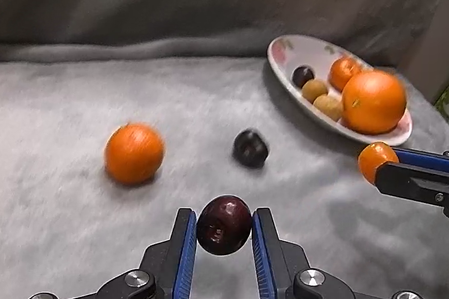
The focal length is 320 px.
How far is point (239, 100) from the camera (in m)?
0.288
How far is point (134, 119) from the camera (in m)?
0.231
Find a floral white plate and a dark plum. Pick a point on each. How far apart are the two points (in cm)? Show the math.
Floral white plate: at (289, 52), depth ~ 34.5 cm
Dark plum: at (223, 225), depth ~ 11.4 cm
Gap across the image ~ 14.6 cm
Depth gap = 34.5 - 11.4 = 23.1 cm
Straight-line distance = sqrt(gap across the image**2 + depth gap**2) = sqrt(14.6**2 + 23.1**2) = 27.3 cm
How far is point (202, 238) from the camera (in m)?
0.117
